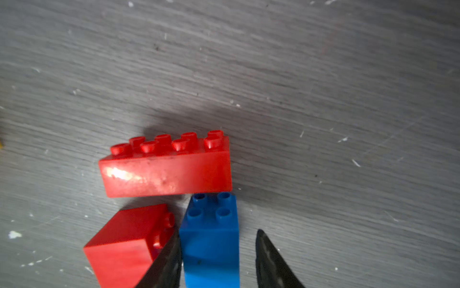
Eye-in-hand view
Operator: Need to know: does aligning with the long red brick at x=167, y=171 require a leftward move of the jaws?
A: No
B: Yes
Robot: B
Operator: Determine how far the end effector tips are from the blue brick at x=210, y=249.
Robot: 1.9cm
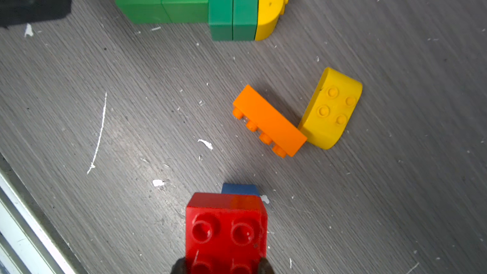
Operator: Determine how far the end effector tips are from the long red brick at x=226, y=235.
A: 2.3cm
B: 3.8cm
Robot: A
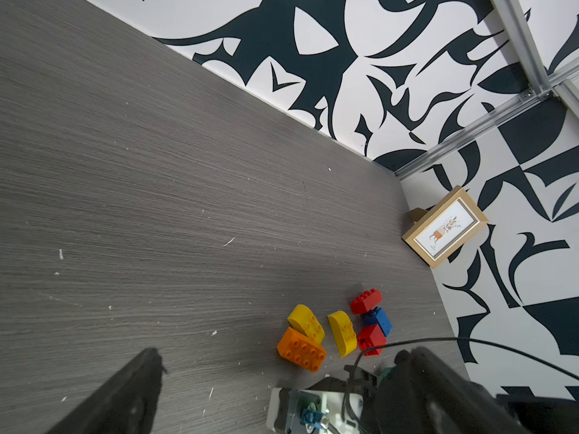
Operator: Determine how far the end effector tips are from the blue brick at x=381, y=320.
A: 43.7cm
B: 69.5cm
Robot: A
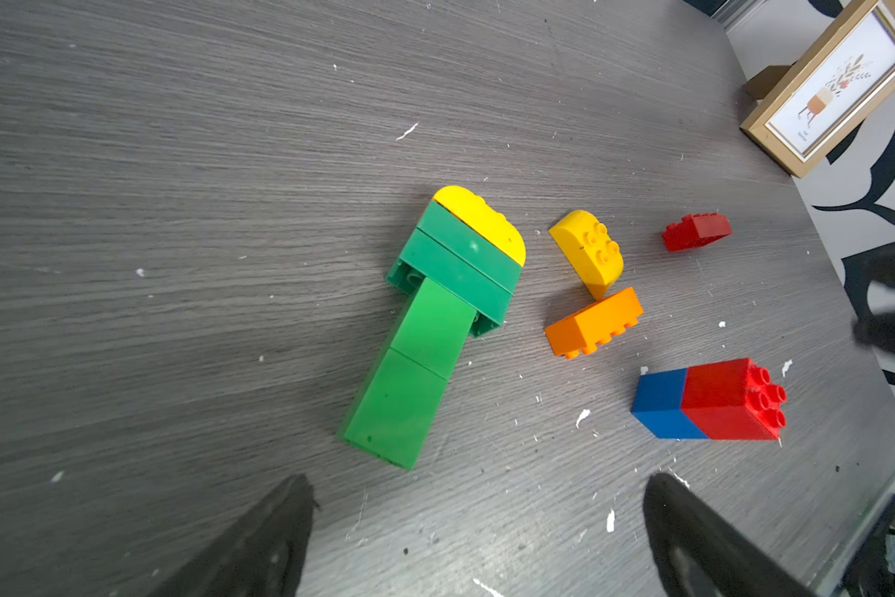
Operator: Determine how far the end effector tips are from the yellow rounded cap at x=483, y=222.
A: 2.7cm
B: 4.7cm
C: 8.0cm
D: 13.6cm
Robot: D
